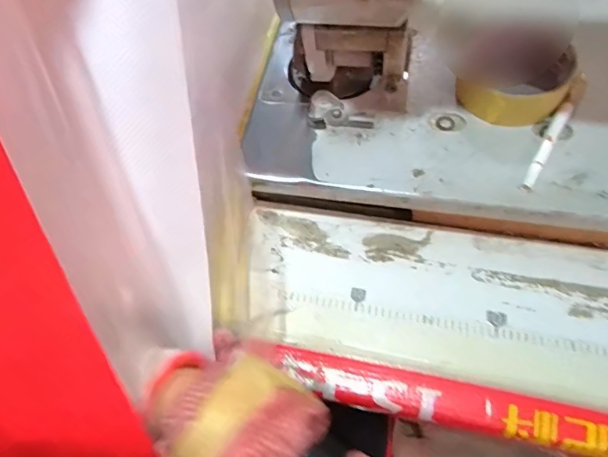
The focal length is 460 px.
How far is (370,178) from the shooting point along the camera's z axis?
34.0cm

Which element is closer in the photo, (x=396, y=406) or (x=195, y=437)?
(x=195, y=437)

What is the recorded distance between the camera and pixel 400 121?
1.188 ft

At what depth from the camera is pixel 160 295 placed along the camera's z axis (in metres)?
0.299

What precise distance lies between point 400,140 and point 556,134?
0.110m

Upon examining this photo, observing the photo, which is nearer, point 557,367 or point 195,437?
point 195,437

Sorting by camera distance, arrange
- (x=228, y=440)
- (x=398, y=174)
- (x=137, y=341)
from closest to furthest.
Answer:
(x=228, y=440) < (x=137, y=341) < (x=398, y=174)

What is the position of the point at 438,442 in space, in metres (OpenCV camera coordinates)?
(0.279, 0.445, 0.961)

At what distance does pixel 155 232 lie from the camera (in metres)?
0.290

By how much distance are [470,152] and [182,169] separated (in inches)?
8.16

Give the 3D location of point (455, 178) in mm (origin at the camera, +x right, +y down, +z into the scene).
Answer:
(108, -36, 331)

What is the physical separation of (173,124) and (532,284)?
277 mm

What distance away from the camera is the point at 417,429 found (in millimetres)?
980

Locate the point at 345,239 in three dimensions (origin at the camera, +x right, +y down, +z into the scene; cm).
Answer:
(3.4, 0.9, 37.6)

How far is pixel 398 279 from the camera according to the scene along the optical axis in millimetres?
356

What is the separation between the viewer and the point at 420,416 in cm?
31.0

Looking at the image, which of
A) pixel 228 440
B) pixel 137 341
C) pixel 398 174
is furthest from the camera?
pixel 398 174

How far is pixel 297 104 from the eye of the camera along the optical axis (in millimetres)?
383

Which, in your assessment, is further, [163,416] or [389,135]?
[389,135]

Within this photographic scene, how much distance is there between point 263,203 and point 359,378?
0.165 metres

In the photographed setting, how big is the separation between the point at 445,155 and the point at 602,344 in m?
0.170

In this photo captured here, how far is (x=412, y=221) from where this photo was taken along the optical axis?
0.380m

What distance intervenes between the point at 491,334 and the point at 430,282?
0.183ft
